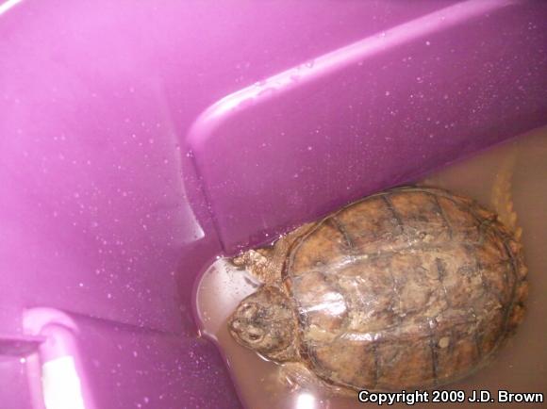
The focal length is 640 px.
How far back from the lens is the turtle shell at 404,289? about 680 millimetres
Range to pixel 327,264? about 709 millimetres
How much distance separates the camera from pixel 45,5? about 521 millimetres
